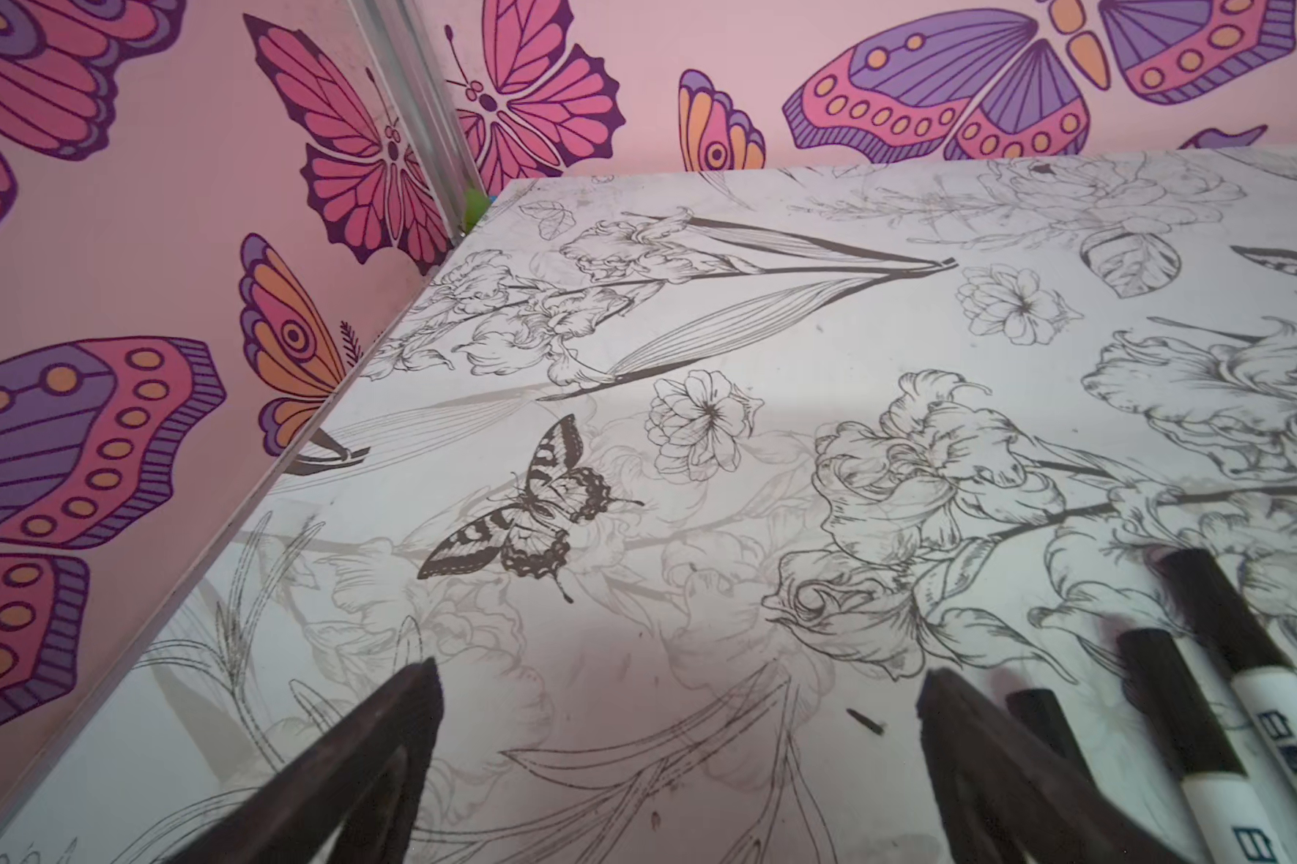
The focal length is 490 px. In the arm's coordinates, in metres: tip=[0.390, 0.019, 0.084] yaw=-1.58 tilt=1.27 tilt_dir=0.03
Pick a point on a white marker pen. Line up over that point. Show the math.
White marker pen: at (1223, 801)
Where the gripper would land: (697, 789)
Offset right in the image ~ 0.127 m
Offset up in the image ~ -0.009 m
Image right, in the arm's axes = (cos(yaw), sin(yaw)) = (cos(-1.58), sin(-1.58)) = (-0.009, -1.000)
Image up, in the arm's axes = (-sin(yaw), cos(yaw)) = (1.000, -0.009)
Move = offset right * image right + offset up * image up = 0.127 * (-0.009, -1.000) + (-0.009) * (1.000, -0.009) = (-0.010, -0.127) m
Target = tip + move = (0.390, 0.019) + (-0.010, -0.127) = (0.380, -0.108) m
Length of the move = sqrt((-0.010)**2 + (-0.127)**2) = 0.127 m
Already lined up (within 0.02 m)? 0.127 >= 0.02, so no
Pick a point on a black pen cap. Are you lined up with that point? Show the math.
Black pen cap: at (1194, 740)
Where the gripper would land: (697, 789)
Offset right in the image ~ 0.129 m
Offset up in the image ~ 0.003 m
Image right, in the arm's axes = (cos(yaw), sin(yaw)) = (cos(-1.58), sin(-1.58)) = (-0.009, -1.000)
Image up, in the arm's axes = (-sin(yaw), cos(yaw)) = (1.000, -0.009)
Move = offset right * image right + offset up * image up = 0.129 * (-0.009, -1.000) + 0.003 * (1.000, -0.009) = (0.002, -0.129) m
Target = tip + move = (0.390, 0.019) + (0.002, -0.129) = (0.392, -0.110) m
Length of the move = sqrt(0.002**2 + (-0.129)**2) = 0.129 m
Lined up (within 0.02 m)? 0.129 >= 0.02, so no
